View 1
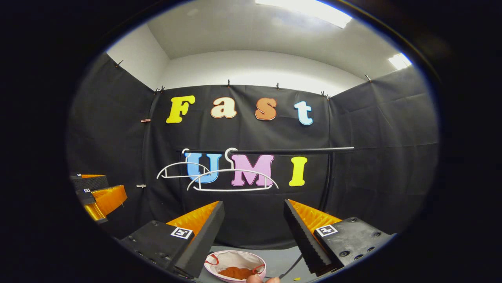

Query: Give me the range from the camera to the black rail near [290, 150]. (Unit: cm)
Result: 35.5 cm
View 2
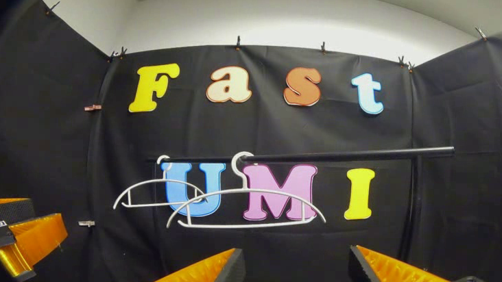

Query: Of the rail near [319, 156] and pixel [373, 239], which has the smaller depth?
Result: the rail near [319, 156]
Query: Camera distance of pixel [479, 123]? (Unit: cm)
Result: 62.3 cm
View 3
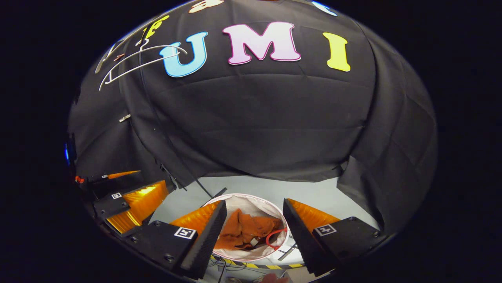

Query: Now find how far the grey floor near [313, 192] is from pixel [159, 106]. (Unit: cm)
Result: 131.6 cm
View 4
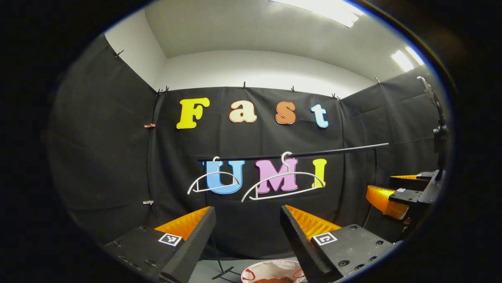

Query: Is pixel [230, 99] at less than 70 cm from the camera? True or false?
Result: false
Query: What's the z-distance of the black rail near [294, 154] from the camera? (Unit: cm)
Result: 50.7 cm
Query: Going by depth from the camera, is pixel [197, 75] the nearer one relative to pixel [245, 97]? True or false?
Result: false
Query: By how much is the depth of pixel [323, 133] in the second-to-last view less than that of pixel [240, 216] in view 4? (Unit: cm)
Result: 20.5 cm
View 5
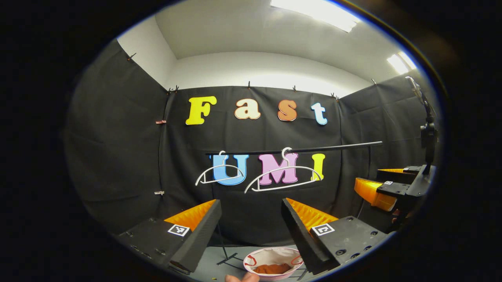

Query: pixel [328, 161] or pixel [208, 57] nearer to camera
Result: pixel [328, 161]
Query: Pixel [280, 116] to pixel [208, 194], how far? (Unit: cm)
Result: 102.8 cm
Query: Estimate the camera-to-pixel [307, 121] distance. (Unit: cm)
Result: 115.6 cm
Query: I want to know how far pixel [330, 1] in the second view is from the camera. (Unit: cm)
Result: 173.2 cm
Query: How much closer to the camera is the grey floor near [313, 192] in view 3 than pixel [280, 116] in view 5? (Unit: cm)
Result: 28.6 cm
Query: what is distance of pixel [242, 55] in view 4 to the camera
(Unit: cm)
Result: 182.5 cm
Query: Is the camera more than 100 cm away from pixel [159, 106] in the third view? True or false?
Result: false
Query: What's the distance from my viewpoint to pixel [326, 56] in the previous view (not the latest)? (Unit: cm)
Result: 178.7 cm
